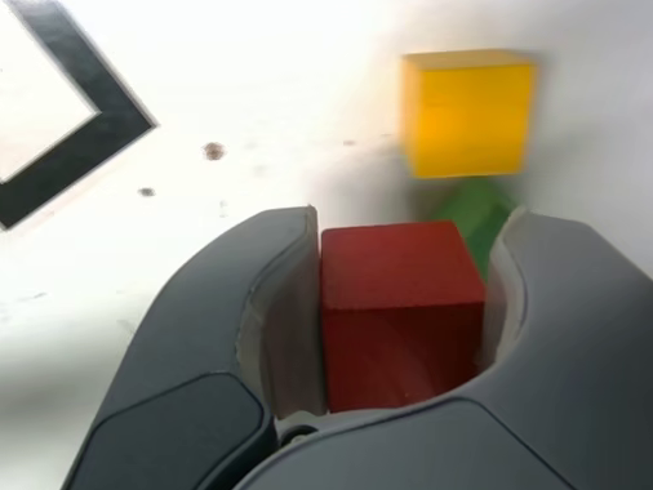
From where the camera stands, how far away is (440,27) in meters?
0.204

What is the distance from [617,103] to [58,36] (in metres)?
0.236

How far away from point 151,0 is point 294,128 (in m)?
0.075

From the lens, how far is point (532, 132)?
0.739ft

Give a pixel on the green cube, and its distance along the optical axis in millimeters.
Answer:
[475,213], 209 millimeters

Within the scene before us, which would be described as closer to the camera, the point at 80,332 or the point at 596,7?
the point at 596,7

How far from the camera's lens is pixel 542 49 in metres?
0.209

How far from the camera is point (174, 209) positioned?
0.787ft

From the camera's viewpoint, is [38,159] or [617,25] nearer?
[617,25]

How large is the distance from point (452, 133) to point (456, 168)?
0.046 feet

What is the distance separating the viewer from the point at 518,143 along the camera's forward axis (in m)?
0.187

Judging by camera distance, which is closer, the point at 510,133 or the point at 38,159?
the point at 510,133

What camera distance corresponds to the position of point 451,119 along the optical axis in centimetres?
18.2

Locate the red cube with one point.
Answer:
(400,310)

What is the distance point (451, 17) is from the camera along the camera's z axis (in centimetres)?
20.3

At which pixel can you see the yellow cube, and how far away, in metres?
(467, 112), 0.181 metres

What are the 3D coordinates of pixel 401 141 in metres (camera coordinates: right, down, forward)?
(0.033, -0.046, 0.225)

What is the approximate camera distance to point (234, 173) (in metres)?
0.232

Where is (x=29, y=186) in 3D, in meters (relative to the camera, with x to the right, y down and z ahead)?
(-0.139, -0.027, 0.233)
